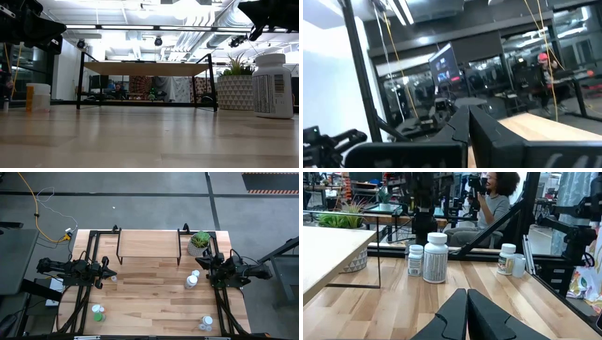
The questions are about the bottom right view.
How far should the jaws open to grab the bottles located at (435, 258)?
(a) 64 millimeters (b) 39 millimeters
(a) 64 millimeters
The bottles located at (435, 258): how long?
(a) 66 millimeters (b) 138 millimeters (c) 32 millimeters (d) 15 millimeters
(b) 138 millimeters
